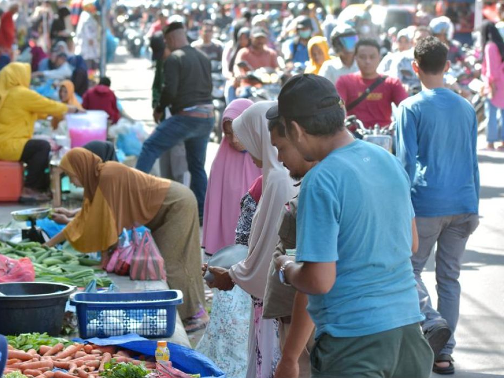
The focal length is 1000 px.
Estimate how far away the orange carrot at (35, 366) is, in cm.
567.6
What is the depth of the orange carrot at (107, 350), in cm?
602.0
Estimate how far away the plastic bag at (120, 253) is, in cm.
770.7
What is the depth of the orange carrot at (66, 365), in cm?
571.9
